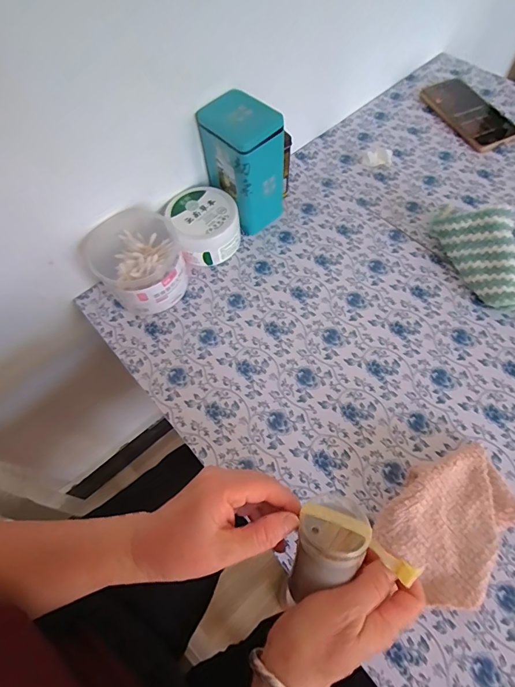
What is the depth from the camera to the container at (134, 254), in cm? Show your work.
Opposite edges: (112, 215), (161, 312)
Real size across the view ≈ 13.4 cm
Size in the image = √((161 − 112)² + (312 − 215)²) = 109 px
Focal length ≈ 380 px
Depth = focal length × real size ÷ size in the image = 380 × 13.4 ÷ 109 = 46.7 cm
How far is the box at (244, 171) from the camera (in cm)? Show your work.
Opposite edges: (230, 90), (259, 231)
Real size across the view ≈ 18.4 cm
Size in the image = √((259 − 230)² + (231 − 90)²) = 144 px
Depth = focal length × real size ÷ size in the image = 380 × 18.4 ÷ 144 = 48.6 cm
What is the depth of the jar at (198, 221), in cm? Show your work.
Opposite edges: (204, 186), (203, 266)
Real size across the view ≈ 10.7 cm
Size in the image = √((204 − 203)² + (266 − 186)²) = 80 px
Depth = focal length × real size ÷ size in the image = 380 × 10.7 ÷ 80 = 50.8 cm
